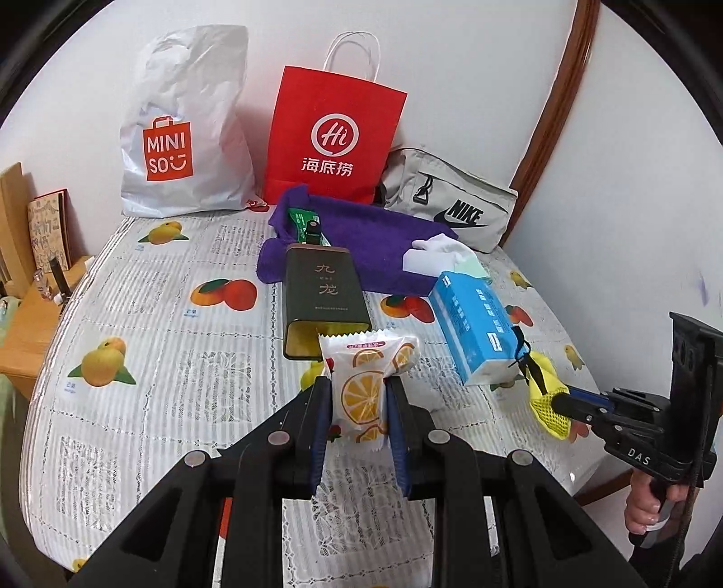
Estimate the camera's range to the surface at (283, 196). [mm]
450 millimeters
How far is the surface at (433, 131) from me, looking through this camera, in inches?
22.0 inches
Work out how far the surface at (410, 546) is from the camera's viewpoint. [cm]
17.1 centimeters
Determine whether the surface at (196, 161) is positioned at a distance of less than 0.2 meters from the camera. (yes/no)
no
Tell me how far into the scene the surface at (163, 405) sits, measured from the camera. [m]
0.196 meters
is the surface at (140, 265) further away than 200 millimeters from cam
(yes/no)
yes
